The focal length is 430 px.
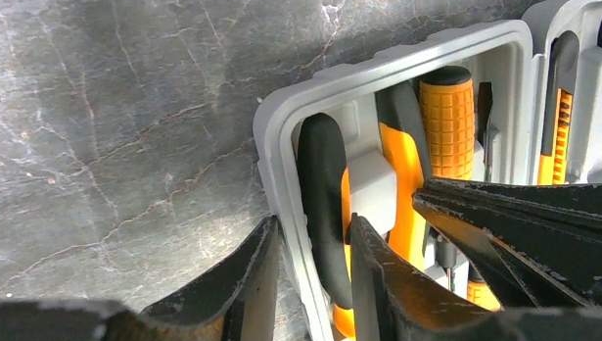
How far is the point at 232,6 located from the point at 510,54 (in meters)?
0.111

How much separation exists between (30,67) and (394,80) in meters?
0.104

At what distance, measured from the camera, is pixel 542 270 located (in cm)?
10.4

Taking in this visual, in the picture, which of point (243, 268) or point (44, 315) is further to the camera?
point (243, 268)

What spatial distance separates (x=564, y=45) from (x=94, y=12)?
0.599ft

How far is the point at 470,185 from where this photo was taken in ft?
0.466

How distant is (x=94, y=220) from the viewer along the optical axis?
0.134 m

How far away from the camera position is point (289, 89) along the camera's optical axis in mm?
134

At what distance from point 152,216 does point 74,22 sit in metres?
0.062

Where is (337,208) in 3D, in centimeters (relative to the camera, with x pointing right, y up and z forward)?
(1.3, -1.3, 14.5)

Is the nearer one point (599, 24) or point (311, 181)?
point (311, 181)

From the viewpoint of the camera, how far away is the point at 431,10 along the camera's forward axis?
16.7cm

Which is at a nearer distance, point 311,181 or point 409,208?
point 311,181

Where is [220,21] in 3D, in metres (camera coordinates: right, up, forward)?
(-0.024, 0.046, 0.131)

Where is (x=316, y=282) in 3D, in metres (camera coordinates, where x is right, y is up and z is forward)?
(0.006, -0.041, 0.155)

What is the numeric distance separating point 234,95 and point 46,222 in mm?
68

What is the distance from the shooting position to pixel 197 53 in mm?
131

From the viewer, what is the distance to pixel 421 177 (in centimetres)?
16.2

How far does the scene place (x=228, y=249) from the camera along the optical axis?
0.162 meters

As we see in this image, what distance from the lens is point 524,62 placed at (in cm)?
16.6

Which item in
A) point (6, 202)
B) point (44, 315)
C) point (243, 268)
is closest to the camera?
point (44, 315)

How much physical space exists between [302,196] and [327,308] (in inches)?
2.07

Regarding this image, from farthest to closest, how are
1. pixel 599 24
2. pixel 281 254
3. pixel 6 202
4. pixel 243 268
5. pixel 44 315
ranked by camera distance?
1. pixel 599 24
2. pixel 281 254
3. pixel 6 202
4. pixel 243 268
5. pixel 44 315
